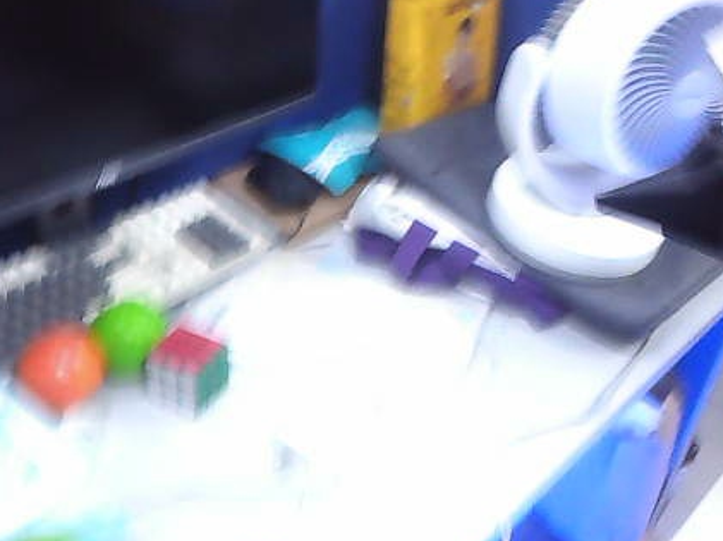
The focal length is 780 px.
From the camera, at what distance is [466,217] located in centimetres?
94.5

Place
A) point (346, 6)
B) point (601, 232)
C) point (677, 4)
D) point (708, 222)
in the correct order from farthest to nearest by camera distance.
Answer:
point (346, 6) → point (601, 232) → point (677, 4) → point (708, 222)

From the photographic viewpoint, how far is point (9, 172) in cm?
67.9

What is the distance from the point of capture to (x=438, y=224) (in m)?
0.949

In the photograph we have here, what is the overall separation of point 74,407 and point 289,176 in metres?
0.436

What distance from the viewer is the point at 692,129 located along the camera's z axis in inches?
31.15

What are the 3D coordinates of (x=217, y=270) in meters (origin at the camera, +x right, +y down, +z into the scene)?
(-0.166, 0.000, 0.890)

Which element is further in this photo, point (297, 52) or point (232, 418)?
point (297, 52)

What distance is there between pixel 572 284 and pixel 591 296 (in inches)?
0.97

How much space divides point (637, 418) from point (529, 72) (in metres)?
0.426

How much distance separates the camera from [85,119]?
714 mm

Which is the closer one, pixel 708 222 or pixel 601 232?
pixel 708 222

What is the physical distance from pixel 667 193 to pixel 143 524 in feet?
1.570

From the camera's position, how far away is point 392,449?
737 mm

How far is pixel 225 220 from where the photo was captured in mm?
951

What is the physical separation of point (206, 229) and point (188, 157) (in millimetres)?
130

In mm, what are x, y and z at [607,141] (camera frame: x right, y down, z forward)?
(238, -125, 767)

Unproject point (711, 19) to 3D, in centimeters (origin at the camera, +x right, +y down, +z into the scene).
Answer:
(33.1, -23.7, 75.0)

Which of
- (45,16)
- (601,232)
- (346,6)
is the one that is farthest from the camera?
(346,6)

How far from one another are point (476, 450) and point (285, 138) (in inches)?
21.57

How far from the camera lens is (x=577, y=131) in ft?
2.633

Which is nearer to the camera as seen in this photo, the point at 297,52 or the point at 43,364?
the point at 43,364

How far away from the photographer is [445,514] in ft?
2.241
